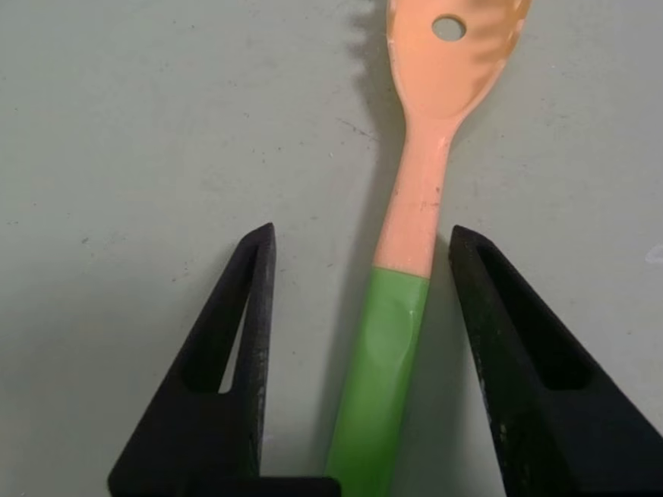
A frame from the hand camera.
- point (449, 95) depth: 125 mm
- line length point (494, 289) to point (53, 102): 128 mm
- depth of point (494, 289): 107 mm
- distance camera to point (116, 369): 119 mm
